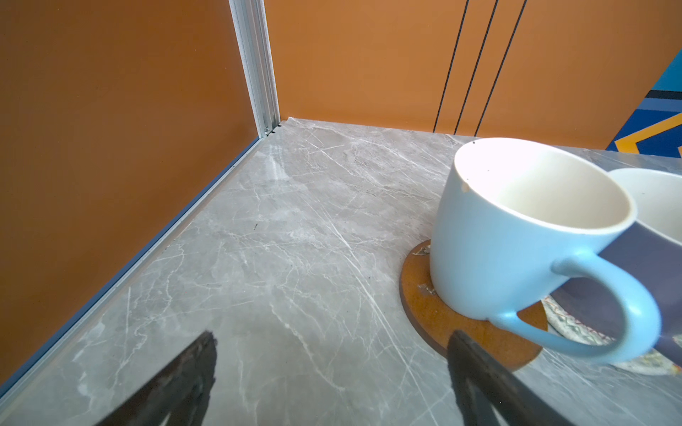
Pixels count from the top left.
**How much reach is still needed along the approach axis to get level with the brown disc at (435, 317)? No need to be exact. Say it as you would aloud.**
Seven centimetres.

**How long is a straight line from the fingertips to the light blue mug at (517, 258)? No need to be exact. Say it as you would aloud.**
Ten centimetres.

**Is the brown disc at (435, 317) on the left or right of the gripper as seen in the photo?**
Right.

